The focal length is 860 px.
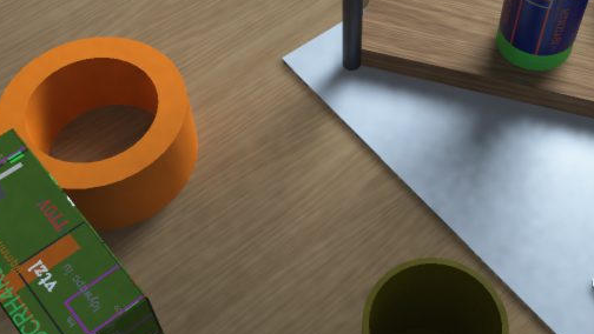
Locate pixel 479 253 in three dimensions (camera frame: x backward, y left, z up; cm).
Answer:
(-49.8, -10.6, -5.0)

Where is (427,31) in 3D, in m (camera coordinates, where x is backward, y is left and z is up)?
(-0.568, -0.087, 0.091)

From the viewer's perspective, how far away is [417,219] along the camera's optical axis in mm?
515

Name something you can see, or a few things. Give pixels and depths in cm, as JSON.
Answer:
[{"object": "box", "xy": [58, 282], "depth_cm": 33.1}]

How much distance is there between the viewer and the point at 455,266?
405mm

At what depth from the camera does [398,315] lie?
452 mm

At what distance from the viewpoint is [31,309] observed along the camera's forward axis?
32.6cm

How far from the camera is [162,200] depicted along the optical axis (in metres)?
0.520

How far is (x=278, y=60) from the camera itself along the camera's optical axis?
585 millimetres

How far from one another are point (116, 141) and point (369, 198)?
164 mm

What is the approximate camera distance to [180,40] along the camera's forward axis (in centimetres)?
59.8

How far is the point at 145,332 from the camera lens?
34.4 cm
